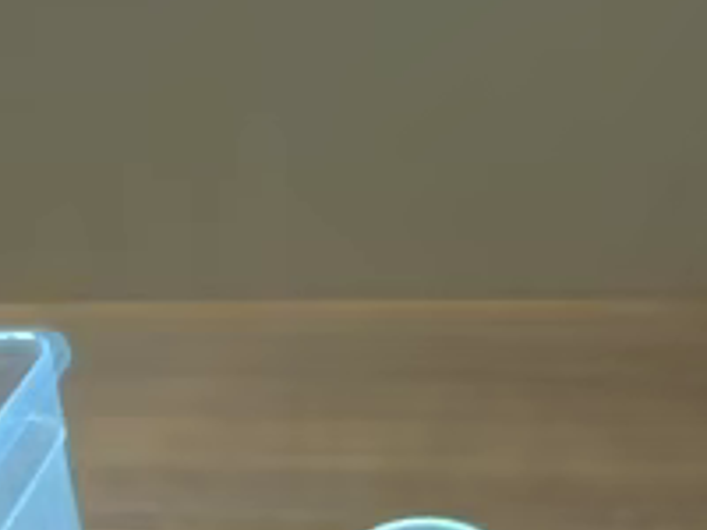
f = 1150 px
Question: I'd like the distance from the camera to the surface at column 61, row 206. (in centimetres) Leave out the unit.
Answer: 66.3

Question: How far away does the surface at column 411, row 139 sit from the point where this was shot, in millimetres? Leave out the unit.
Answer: 595

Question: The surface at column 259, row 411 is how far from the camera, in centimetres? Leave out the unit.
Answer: 53.4

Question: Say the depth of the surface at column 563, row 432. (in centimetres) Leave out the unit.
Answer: 48.3

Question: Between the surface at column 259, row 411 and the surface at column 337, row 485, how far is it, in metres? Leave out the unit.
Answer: 0.080

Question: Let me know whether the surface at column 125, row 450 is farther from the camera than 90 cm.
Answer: no

